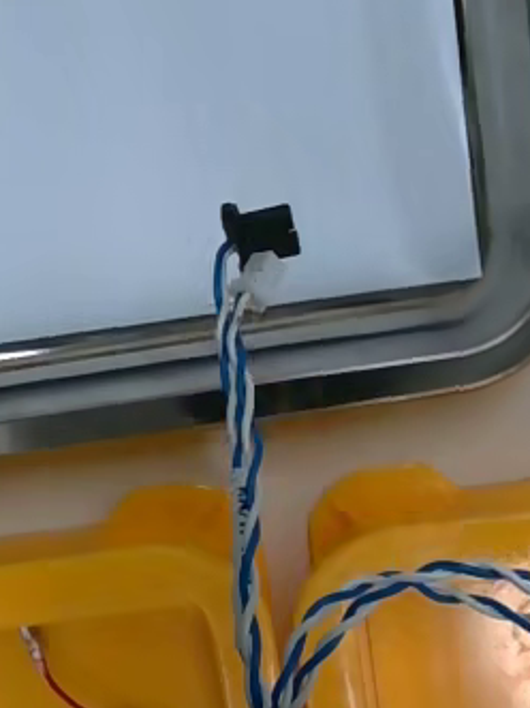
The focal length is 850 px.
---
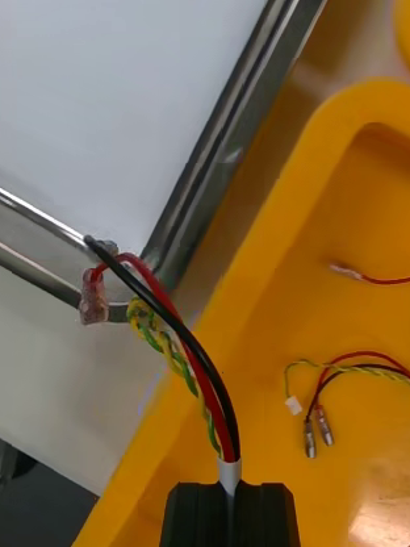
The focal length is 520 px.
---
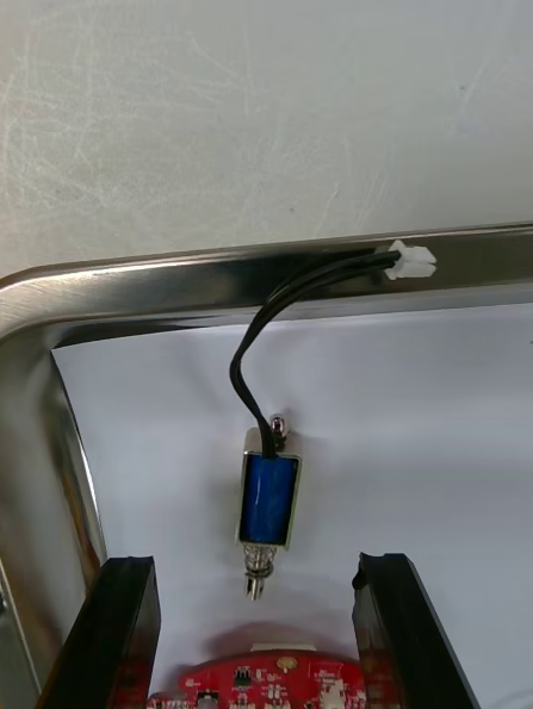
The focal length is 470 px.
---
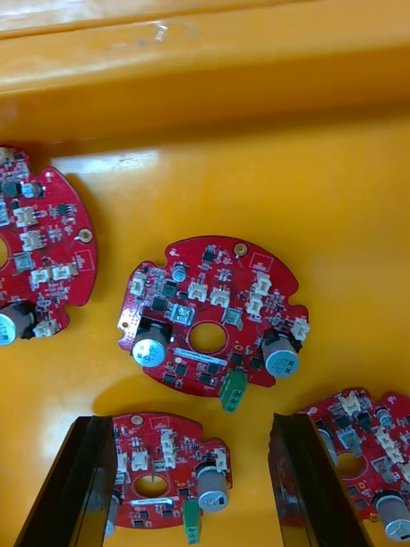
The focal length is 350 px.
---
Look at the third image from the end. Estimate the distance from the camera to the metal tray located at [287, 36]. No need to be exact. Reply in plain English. The depth of the metal tray located at [287, 36] is 20 centimetres.
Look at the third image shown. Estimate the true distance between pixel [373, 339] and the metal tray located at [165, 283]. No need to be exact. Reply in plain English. Straight-line distance, pixel [373, 339] to the metal tray located at [165, 283]: 6 centimetres.
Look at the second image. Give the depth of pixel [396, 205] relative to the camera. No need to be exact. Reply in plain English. Pixel [396, 205] has a depth from the camera of 24 centimetres.
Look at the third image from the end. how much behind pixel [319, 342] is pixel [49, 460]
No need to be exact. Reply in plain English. Pixel [49, 460] sits deeper in the scene than pixel [319, 342], by 8 centimetres.
